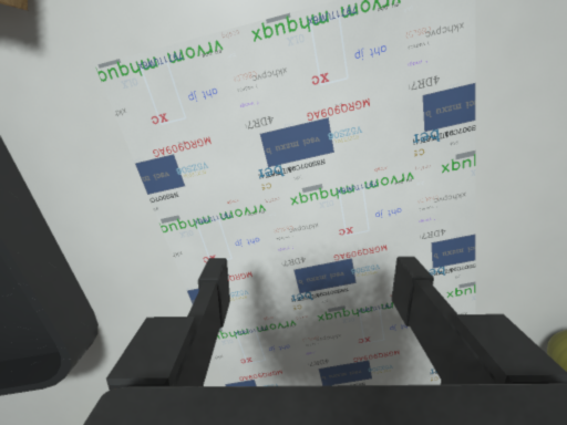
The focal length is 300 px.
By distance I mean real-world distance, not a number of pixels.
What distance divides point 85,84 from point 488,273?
29.3cm

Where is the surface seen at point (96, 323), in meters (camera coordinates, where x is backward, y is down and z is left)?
(-0.230, 0.087, 0.146)

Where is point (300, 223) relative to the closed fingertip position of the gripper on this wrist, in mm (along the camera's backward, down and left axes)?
(-58, -25, 2)

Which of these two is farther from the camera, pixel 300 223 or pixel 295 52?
pixel 300 223

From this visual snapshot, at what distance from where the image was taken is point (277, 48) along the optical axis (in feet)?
0.538

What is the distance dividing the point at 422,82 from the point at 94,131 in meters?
0.197

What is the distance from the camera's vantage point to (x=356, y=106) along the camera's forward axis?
0.573ft

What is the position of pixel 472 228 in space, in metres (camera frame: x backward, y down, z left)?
(-0.202, 0.011, -0.129)

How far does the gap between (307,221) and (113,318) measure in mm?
170

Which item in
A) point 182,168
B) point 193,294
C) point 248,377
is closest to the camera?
point 182,168

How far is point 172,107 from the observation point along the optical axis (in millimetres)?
175

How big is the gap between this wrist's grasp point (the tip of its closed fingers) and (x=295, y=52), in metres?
0.124

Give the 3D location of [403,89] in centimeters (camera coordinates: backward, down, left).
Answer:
(-17.1, -7.2, -7.0)

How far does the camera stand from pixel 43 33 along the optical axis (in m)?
0.162

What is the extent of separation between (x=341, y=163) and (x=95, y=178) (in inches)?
6.24

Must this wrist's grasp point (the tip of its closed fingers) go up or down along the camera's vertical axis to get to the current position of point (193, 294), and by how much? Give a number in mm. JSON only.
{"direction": "down", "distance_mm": 29}

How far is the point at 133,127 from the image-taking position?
0.588 ft

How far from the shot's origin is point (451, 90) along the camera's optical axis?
17.1cm

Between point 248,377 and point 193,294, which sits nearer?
point 193,294

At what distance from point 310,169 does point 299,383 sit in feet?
0.610

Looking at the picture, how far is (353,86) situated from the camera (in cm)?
17.1

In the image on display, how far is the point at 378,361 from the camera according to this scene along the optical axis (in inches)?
9.62

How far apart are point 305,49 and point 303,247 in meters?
0.123

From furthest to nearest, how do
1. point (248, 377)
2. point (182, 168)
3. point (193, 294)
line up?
point (248, 377) → point (193, 294) → point (182, 168)

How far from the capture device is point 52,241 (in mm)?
203

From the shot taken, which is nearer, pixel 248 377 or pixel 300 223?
pixel 300 223
